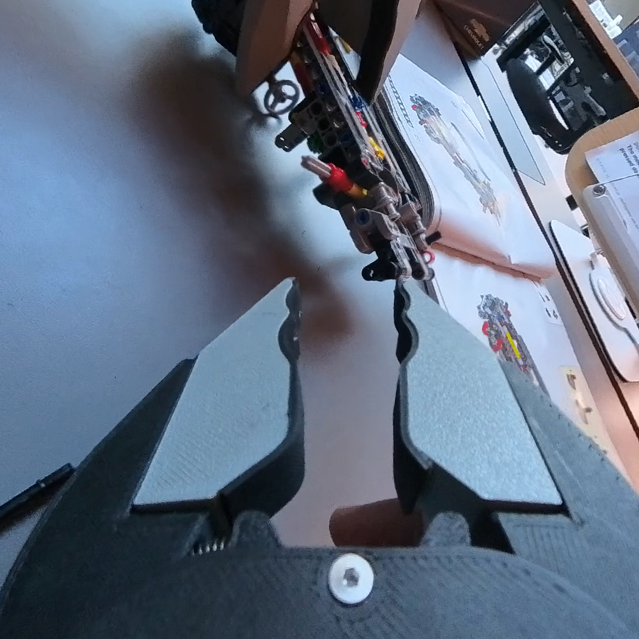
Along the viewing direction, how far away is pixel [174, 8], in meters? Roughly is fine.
about 0.23 m
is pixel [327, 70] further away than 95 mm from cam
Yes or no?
yes
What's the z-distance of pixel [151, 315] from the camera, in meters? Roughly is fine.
about 0.15 m
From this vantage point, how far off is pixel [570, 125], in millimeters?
about 2126 mm
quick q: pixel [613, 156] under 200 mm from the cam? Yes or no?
no
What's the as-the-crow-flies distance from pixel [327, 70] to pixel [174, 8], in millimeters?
about 125 mm
